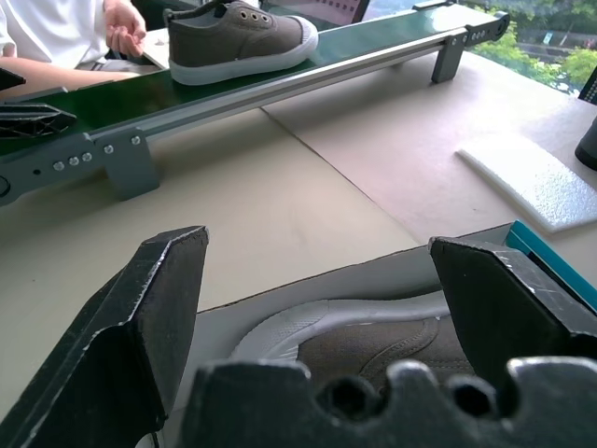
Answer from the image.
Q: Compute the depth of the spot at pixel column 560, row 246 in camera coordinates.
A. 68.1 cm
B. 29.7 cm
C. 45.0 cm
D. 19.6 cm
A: B. 29.7 cm
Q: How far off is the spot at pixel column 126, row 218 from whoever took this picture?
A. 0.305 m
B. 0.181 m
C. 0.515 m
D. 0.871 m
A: A. 0.305 m
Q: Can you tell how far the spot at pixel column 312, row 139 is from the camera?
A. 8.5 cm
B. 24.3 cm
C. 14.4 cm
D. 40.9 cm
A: D. 40.9 cm
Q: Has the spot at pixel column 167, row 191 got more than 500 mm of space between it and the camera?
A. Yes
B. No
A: B. No
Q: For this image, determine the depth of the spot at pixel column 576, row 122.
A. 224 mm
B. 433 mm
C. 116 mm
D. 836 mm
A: B. 433 mm
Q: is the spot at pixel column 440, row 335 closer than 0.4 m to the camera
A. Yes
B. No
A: A. Yes
